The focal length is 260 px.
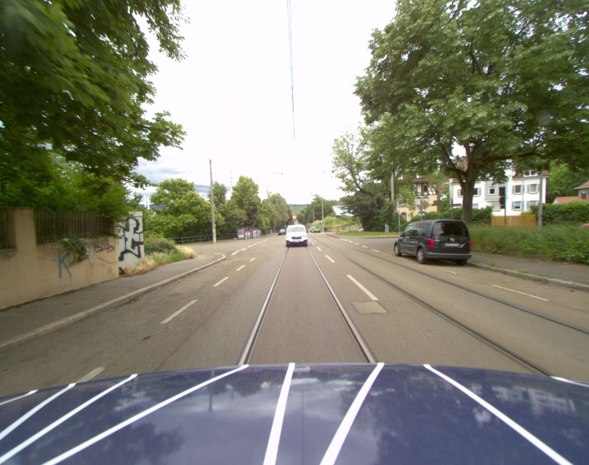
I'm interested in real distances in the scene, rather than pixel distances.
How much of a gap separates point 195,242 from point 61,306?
33919mm

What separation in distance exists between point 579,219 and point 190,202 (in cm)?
4430

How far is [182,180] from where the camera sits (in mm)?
36374

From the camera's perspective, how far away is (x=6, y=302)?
17.4 ft

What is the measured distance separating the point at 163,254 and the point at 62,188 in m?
7.27

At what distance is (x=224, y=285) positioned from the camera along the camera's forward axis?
833 centimetres

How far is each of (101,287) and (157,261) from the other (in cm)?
443

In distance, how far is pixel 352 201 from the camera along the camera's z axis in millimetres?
40097

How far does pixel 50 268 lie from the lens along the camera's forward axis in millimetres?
6236

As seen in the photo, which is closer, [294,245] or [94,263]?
[94,263]

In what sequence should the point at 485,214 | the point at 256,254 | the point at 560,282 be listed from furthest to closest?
the point at 485,214, the point at 256,254, the point at 560,282

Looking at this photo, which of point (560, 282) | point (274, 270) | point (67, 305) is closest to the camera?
point (67, 305)

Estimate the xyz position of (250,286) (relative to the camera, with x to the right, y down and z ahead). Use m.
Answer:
(-1.33, 1.62, 7.87)

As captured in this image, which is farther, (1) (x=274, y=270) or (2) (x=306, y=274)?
(1) (x=274, y=270)

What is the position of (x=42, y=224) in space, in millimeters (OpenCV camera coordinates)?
(-6006, -199, 6215)

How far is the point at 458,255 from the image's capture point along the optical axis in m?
9.87

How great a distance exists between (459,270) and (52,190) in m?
13.9

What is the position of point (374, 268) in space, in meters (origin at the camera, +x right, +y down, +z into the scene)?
(3.14, 1.40, 10.32)

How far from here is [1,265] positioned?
17.1 feet

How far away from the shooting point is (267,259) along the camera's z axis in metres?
14.5

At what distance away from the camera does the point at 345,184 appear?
41413 mm

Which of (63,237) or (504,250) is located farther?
(504,250)

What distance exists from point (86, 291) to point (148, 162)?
429 centimetres
